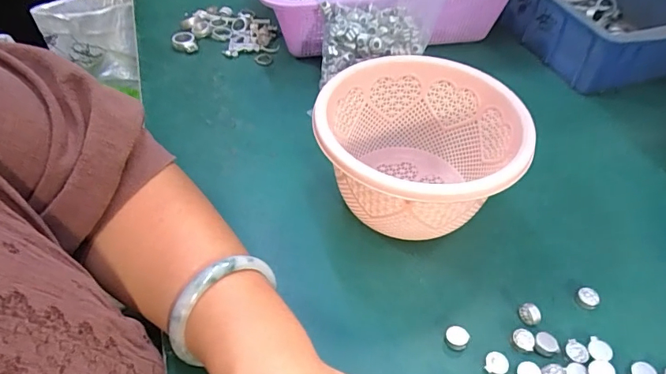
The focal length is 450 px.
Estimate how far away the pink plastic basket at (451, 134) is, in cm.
34.0
